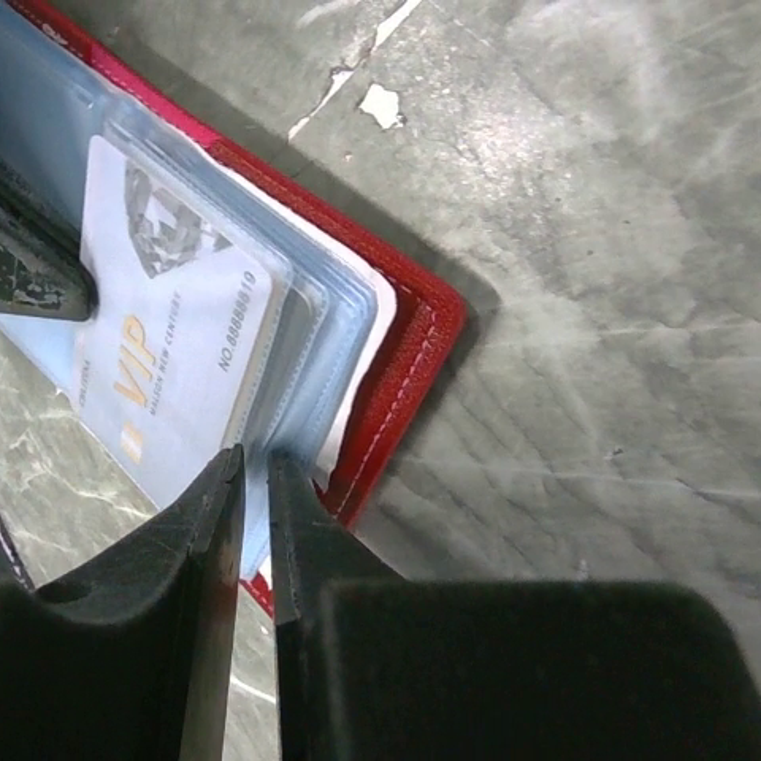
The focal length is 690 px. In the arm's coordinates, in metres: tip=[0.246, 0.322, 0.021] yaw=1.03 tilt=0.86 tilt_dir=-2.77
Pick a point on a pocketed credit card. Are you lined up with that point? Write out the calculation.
Pocketed credit card: at (168, 347)
Where the gripper would land, going straight down: (288, 446)
Error right in the image ≈ -0.024 m
Error up in the image ≈ 0.021 m
Image right, in the arm's axes = (cos(yaw), sin(yaw)) = (cos(1.03), sin(1.03)) = (0.515, 0.857)
Image up, in the arm's axes = (-sin(yaw), cos(yaw)) = (-0.857, 0.515)
Move = error right * image right + error up * image up = -0.024 * (0.515, 0.857) + 0.021 * (-0.857, 0.515) = (-0.030, -0.010) m
Goal = tip + move = (0.246, 0.322) + (-0.030, -0.010) = (0.216, 0.312) m
Length of the move = sqrt((-0.030)^2 + (-0.010)^2) = 0.032 m
Lined up (within 0.02 m)? 0.032 >= 0.02, so no
